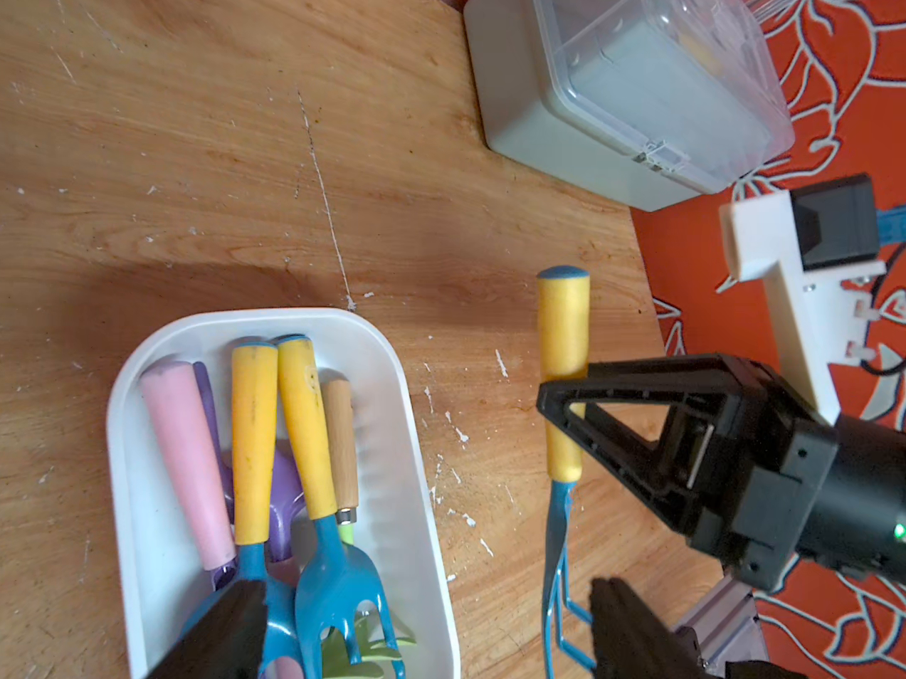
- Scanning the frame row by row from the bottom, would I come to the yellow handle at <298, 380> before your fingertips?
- No
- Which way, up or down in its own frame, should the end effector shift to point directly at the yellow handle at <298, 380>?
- Down
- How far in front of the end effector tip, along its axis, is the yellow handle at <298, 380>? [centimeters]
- Around 18.2 centimeters
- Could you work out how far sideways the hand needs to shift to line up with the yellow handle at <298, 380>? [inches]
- Left by 2.9 inches
